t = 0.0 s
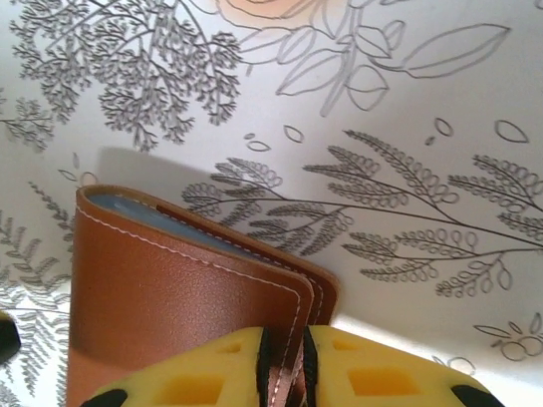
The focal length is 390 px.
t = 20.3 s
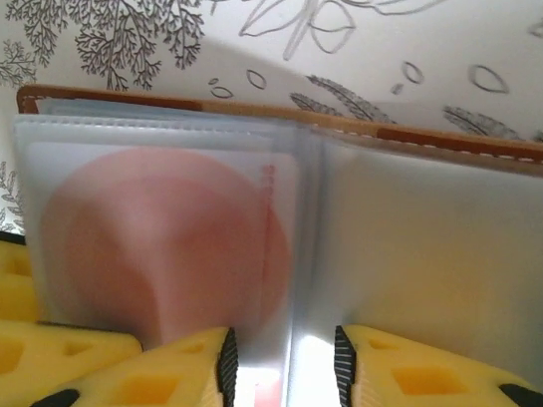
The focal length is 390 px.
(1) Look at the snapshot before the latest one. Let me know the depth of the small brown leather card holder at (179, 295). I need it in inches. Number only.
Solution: 3.9
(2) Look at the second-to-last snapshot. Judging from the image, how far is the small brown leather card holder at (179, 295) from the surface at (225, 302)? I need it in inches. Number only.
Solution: 0.5
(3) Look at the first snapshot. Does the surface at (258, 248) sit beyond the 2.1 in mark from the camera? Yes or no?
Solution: Yes
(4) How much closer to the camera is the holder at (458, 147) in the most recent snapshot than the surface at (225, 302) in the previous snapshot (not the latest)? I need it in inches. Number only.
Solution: 0.9
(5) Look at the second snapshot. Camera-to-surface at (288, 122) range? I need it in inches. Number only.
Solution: 3.4
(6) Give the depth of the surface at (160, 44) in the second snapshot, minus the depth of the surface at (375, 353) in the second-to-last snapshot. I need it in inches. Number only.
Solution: 1.0
